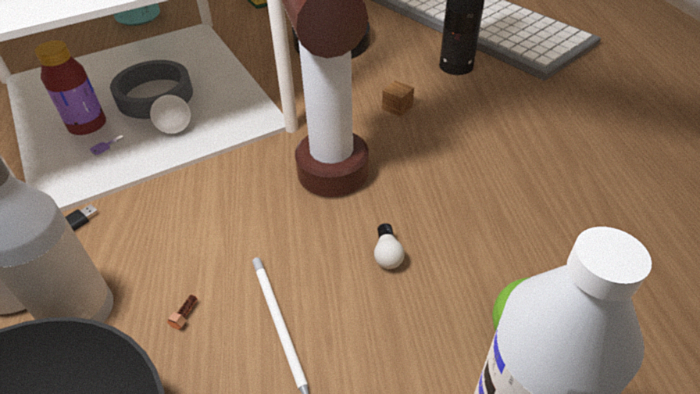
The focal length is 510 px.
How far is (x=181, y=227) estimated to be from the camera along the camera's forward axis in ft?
1.630

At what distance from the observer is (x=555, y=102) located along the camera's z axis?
62.5 centimetres

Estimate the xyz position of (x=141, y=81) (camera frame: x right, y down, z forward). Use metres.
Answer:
(-0.268, -0.148, 0.661)

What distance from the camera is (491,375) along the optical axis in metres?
0.290

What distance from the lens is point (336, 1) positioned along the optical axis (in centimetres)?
38.1

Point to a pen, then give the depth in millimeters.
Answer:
[281, 327], 409 millimeters

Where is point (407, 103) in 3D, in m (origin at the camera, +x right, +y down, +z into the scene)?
(0.068, -0.111, 0.610)

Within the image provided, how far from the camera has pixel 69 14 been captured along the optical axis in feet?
1.352

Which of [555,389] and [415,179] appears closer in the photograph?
[555,389]

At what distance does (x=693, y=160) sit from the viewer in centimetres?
54.7

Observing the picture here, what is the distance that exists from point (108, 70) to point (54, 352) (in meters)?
0.443

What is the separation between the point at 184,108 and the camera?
0.570 m

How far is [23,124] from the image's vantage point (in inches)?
23.92

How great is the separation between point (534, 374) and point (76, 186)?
0.478 m

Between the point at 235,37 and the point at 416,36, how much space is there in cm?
26.6

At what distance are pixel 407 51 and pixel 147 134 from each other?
36.1cm

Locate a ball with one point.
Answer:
(170, 114)

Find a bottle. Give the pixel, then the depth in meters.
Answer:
(573,323), 0.230 meters

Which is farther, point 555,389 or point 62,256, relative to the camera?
point 62,256

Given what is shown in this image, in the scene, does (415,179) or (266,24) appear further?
(266,24)
